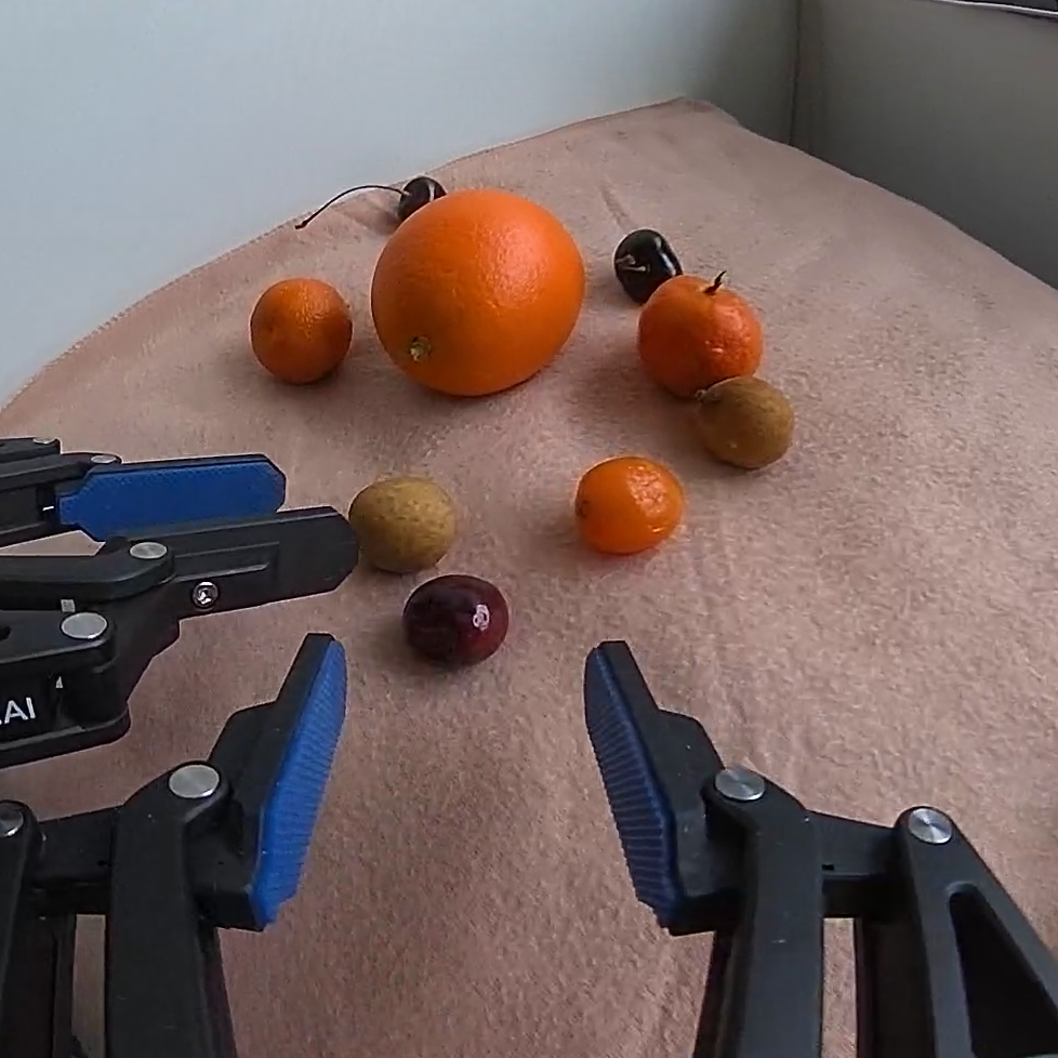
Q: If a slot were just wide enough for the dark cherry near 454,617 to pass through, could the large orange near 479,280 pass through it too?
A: no
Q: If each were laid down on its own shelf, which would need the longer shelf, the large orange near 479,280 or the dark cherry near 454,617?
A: the large orange
